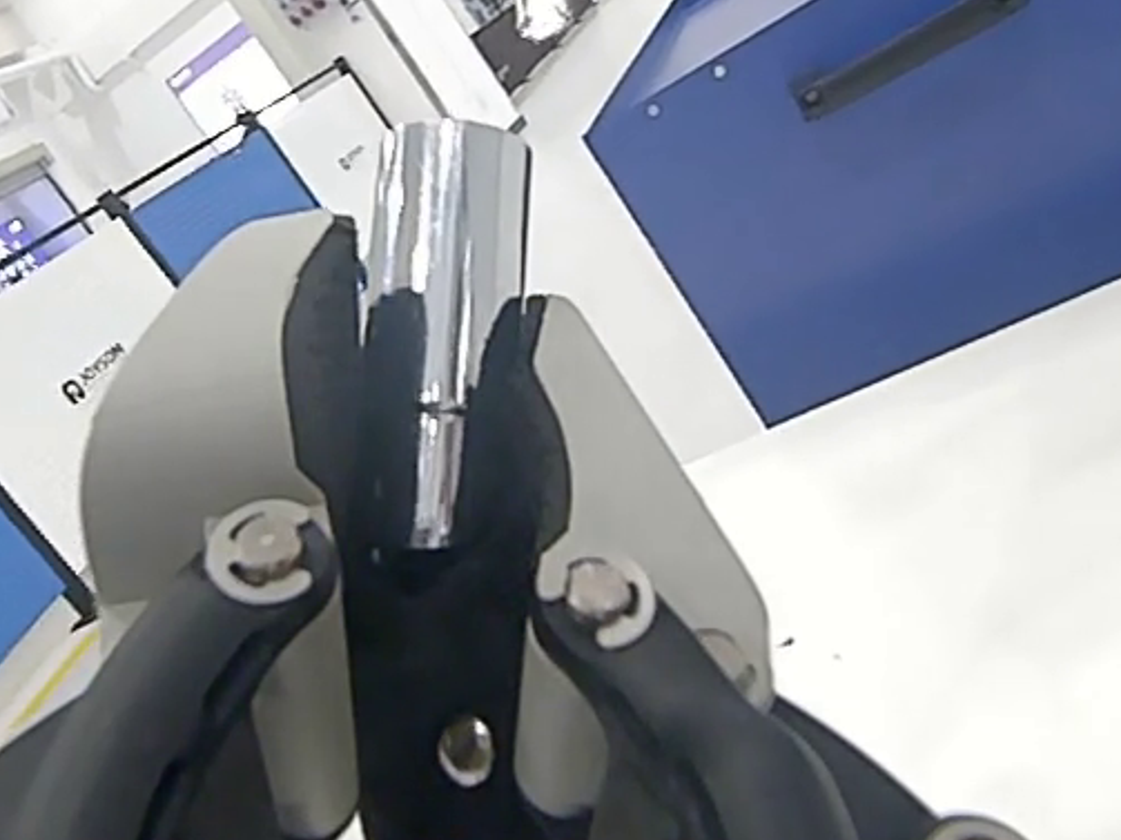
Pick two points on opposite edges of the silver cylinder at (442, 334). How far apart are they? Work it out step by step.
True span ≈ 5.0 cm
Endpoints: (428, 549), (457, 122)
Apparent span = √((457 - 428)² + (549 - 122)²) = 428 px
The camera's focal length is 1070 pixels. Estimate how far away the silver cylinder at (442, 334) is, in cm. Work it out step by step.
Distance = focal length × true span / apparent span = 1070 × 5.0 / 428 = 12.5 cm
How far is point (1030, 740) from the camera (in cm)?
37.6
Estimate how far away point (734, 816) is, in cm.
7.3
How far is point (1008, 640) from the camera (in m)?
0.420
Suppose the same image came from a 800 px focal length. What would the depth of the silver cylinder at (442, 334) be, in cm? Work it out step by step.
Distance = focal length × true span / apparent span = 800 × 5.0 / 428 = 9.3 cm
